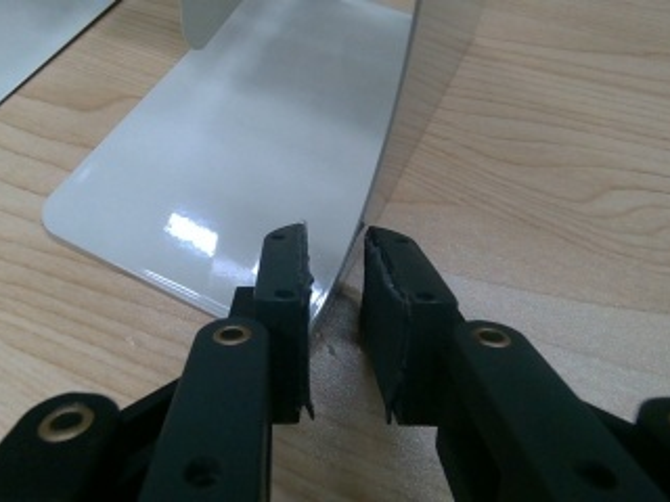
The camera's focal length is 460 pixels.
Comparing the point at (465, 459) and the wooden table at pixel (589, 157), the smaller distance from the camera belongs to the point at (465, 459).
The point at (440, 141) has a depth from the camera of 14 centimeters.
The distance from the camera to the point at (210, 126) is 14 centimeters.
